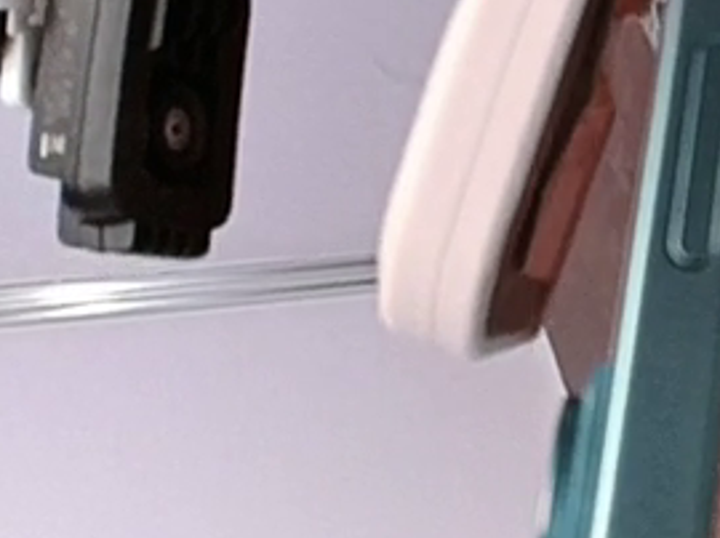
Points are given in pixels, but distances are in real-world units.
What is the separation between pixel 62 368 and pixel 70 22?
84.1 cm

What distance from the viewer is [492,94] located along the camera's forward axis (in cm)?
8.7

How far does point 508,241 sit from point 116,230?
7.6 centimetres

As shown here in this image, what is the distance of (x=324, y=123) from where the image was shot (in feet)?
2.80

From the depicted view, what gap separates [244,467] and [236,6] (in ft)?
2.34

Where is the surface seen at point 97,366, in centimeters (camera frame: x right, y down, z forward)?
(-27.8, 10.1, 92.2)

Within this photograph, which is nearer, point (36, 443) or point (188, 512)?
point (188, 512)

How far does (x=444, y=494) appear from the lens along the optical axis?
2.593 feet

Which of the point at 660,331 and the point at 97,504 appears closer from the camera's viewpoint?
the point at 660,331

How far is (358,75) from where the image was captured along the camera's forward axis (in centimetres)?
81.6

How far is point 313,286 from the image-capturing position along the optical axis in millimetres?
972

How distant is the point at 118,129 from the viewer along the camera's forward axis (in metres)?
0.14

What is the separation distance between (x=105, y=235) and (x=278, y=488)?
0.70 m

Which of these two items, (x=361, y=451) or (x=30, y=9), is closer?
(x=30, y=9)

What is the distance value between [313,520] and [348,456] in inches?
2.89

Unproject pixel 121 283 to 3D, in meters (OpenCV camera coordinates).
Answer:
(-0.264, 0.017, 0.973)

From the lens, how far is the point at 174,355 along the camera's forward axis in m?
0.93

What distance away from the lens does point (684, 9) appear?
2.40 inches

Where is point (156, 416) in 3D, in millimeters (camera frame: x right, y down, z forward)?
(-204, 144, 873)

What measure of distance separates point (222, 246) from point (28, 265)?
22.1 centimetres

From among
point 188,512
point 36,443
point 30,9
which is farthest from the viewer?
point 36,443

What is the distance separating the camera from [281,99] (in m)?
0.83

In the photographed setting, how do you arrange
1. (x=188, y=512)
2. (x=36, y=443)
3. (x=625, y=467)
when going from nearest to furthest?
1. (x=625, y=467)
2. (x=188, y=512)
3. (x=36, y=443)
